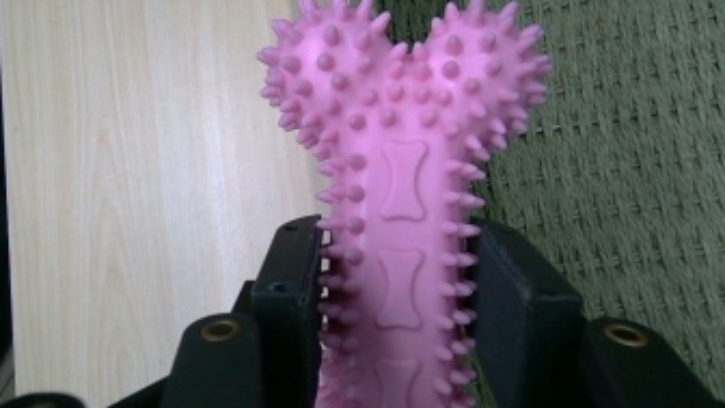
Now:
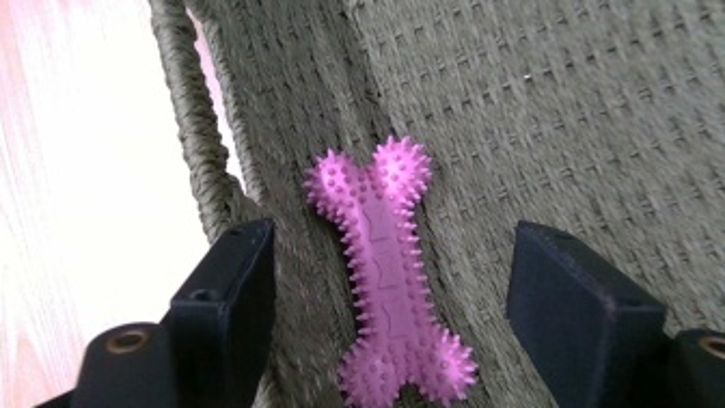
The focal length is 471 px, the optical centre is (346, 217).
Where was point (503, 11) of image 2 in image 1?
[601, 55]
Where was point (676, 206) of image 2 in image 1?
[721, 252]
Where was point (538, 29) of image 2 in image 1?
[629, 77]
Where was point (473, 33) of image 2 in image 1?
[571, 69]
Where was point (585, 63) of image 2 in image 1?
[665, 115]
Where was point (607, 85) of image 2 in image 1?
[681, 138]
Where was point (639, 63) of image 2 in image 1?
[712, 124]
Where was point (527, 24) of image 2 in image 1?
[620, 71]
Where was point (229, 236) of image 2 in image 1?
on the gripper
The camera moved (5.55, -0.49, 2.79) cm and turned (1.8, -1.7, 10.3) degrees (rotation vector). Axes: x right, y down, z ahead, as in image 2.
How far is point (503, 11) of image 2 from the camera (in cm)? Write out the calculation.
In image 1: (601, 55)
Lens distortion: small
Corrected for the turn = (601, 55) rotated by (-1.8, 1.7, -10.3) degrees = (584, 25)
Shift in x = 584 - 503 = 81 px
Pixels from centre = 584 - 346 = 238 px
Depth = (focal length * move right - pixels from centre * move ahead) / shift = (471 * 5.55 - 238 * 2.79) / 81 = (2614.05 - 664.02) / 81 = 1950.03 / 81 = 24.1 cm
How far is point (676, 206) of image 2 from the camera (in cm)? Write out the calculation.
In image 1: (721, 252)
Lens distortion: small
Corrected for the turn = (721, 252) rotated by (-1.8, 1.7, -10.3) degrees = (746, 197)
Shift in x = 746 - 676 = 70 px
Pixels from centre = 746 - 346 = 400 px
Depth = (focal length * move right - pixels from centre * move ahead) / shift = (471 * 5.55 - 400 * 2.79) / 70 = (2614.05 - 1116) / 70 = 1498.05 / 70 = 21.4 cm
